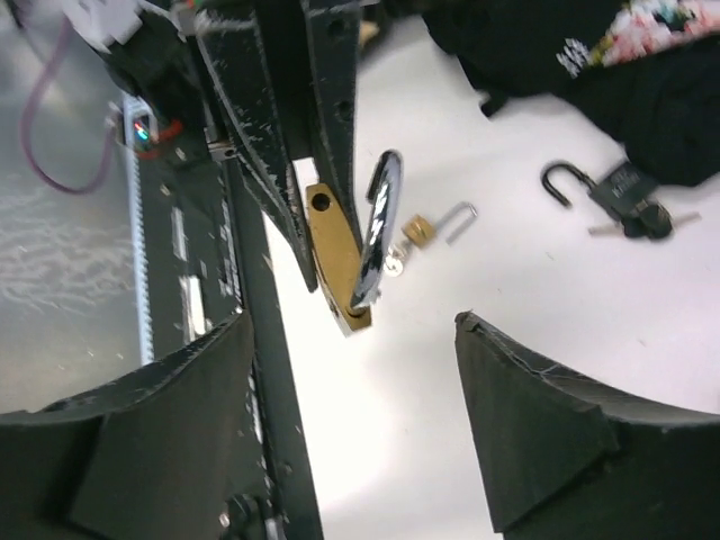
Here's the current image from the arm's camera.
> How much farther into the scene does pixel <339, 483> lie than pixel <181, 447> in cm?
about 35.6 centimetres
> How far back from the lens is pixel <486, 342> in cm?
about 11.6 centimetres
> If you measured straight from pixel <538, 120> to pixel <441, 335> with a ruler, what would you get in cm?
about 28.8 centimetres
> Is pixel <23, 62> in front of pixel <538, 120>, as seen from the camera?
no
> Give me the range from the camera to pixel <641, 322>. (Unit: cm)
about 44.7 centimetres
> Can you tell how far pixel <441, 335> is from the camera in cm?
about 47.2 centimetres
